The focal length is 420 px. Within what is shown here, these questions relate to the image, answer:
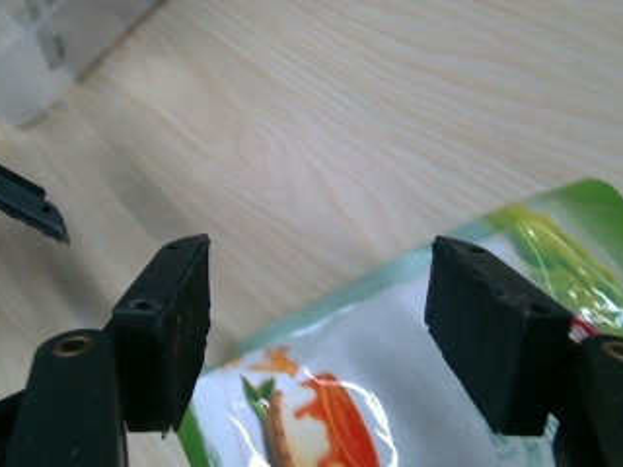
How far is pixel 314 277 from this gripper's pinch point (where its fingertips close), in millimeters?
98

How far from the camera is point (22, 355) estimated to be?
22.2 centimetres

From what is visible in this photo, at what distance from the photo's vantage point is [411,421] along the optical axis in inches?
5.34

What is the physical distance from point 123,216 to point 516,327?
0.228 metres

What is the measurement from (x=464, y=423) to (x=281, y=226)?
125mm

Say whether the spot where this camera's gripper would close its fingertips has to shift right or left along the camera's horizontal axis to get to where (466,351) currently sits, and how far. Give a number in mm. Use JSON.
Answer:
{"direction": "right", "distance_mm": 31}

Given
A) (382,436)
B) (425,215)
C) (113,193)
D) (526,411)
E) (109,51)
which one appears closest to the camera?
(526,411)

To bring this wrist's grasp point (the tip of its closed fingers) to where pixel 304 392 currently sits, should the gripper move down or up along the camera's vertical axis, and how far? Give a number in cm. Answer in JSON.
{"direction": "down", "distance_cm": 4.8}

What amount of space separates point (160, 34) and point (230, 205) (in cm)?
16.2

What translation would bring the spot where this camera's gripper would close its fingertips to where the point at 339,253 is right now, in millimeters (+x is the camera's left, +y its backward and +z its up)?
(-14, -99, -4)

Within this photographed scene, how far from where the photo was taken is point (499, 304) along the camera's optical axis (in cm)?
7.6

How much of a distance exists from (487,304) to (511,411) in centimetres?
1.8

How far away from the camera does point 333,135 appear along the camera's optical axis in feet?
0.785

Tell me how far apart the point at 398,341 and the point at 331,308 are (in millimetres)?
46

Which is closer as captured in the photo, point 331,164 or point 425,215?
point 425,215

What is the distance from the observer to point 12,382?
0.711 ft

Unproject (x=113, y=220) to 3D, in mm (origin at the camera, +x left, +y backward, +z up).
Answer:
(119, -245, 8)

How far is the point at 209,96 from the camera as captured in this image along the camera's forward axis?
26.9 centimetres

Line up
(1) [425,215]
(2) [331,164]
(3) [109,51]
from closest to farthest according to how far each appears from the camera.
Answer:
(1) [425,215]
(2) [331,164]
(3) [109,51]

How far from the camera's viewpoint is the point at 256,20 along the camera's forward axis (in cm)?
28.8

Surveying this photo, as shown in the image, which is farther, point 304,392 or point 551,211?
point 551,211

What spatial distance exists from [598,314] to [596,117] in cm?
10.5

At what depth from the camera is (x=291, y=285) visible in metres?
0.210

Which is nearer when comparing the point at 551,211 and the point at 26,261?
the point at 551,211

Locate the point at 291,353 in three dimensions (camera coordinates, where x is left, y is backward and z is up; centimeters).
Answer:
(0.8, -15.5, -4.4)

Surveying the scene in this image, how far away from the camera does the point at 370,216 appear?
216 mm

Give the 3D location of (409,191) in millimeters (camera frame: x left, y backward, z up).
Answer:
(-49, -218, 21)
